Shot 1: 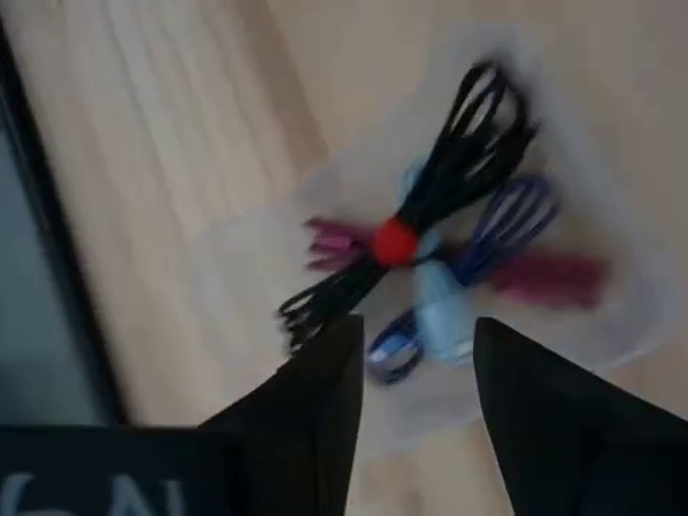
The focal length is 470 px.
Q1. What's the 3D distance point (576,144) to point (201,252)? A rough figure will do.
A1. approximately 258 mm

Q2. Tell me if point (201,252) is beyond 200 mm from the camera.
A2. yep

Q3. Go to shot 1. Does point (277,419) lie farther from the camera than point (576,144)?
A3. nope

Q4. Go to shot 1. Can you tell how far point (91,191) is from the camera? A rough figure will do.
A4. approximately 405 mm

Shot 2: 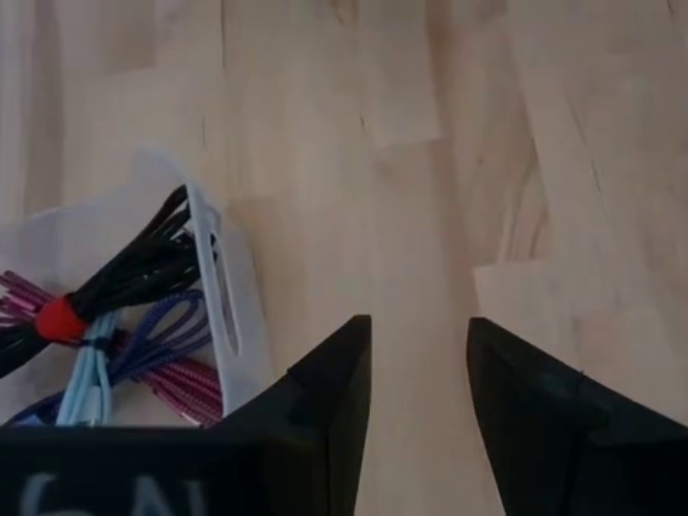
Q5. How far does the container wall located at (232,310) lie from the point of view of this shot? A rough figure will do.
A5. approximately 253 mm

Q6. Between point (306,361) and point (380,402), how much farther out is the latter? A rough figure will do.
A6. approximately 164 mm

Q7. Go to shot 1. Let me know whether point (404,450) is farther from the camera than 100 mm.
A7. yep

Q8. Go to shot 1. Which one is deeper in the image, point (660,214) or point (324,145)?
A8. point (324,145)

